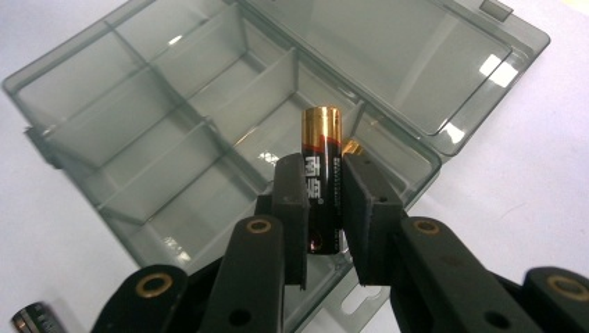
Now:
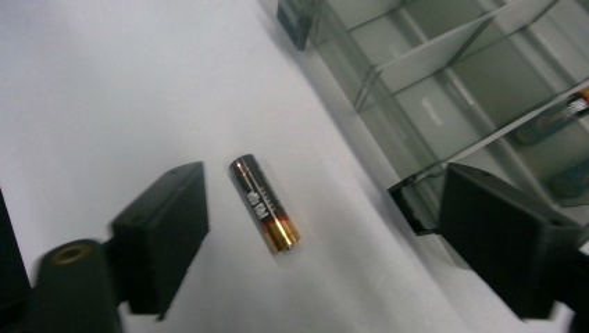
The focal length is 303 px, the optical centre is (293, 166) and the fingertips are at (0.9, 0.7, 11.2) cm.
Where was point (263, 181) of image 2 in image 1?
[42, 328]
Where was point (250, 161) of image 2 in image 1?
[33, 311]
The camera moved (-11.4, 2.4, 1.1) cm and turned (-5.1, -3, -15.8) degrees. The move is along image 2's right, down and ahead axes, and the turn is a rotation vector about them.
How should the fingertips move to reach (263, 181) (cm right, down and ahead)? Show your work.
Same point in image 1: (42, 328)
Lens distortion: small
With the camera's turn undone = (42, 328) rotated by (5.1, 3, 15.8) degrees = (47, 224)
Disparity in x = 47 − 263 = -216 px
Pixels from centre = 47 − 293 = -246 px
Depth = (focal length × move right − pixels from centre × move ahead) ÷ disparity = (303 × (-11.4) − (-246) × 1.1) ÷ (-216) = (-3454.2 − (-270.6)) ÷ (-216) = -3183.6 ÷ (-216) = 14.7 cm
Right of the camera = (x − centre x) × depth ÷ focal length = (263 − 293) × 14.7 ÷ 303 = -1.5 cm
Down from the camera = (y − centre y) × depth ÷ focal length = (181 − 166) × 14.7 ÷ 303 = 0.7 cm
Offset = (right, down, depth) − fingertips = (-1.5, 0.7, 14.7) − (0.9, 0.7, 11.2) = (-2.4, 0.0, 3.5) cm
Between the fingers? no
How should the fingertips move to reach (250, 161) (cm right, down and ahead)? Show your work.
Same point in image 1: (33, 311)
Lens distortion: small
With the camera's turn undone = (33, 311) rotated by (5.1, 3, 15.8) degrees = (42, 206)
Disparity in x = 42 − 250 = -208 px
Pixels from centre = 42 − 293 = -251 px
Depth = (focal length × move right − pixels from centre × move ahead) ÷ disparity = (303 × (-11.4) − (-251) × 1.1) ÷ (-208) = (-3454.2 − (-276.1)) ÷ (-208) = -3178.1 ÷ (-208) = 15.3 cm
Right of the camera = (x − centre x) × depth ÷ focal length = (250 − 293) × 15.3 ÷ 303 = -2.2 cm
Down from the camera = (y − centre y) × depth ÷ focal length = (161 − 166) × 15.3 ÷ 303 = -0.3 cm
Offset = (right, down, depth) − fingertips = (-2.2, -0.3, 15.3) − (0.9, 0.7, 11.2) = (-3.1, -1.0, 4.1) cm
Between the fingers? no
